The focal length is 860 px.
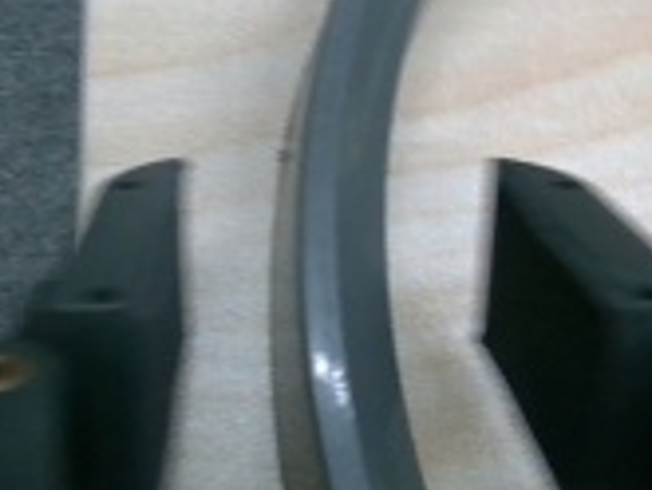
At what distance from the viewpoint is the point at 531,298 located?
0.083 meters

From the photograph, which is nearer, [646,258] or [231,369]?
[646,258]

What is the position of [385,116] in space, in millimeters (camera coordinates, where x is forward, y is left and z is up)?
(95, -6, 14)

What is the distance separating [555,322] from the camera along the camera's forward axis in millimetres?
79

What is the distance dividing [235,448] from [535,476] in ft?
0.128

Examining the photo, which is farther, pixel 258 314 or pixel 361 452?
pixel 258 314

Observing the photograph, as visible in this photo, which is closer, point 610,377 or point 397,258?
point 610,377

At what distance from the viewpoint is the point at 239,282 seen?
0.118 metres

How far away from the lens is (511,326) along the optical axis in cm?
8.8

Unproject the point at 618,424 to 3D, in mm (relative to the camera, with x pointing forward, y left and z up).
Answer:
(73, -24, -15)

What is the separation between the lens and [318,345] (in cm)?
8.1

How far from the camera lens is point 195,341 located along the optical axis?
0.112 meters

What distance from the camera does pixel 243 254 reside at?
12.0 cm

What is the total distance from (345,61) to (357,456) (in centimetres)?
4.2

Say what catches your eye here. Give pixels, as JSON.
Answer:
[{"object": "grey ring", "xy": [345, 294]}]

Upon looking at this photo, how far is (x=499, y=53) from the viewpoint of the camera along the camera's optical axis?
138mm

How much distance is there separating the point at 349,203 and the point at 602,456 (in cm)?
3.3

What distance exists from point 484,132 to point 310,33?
0.031 meters
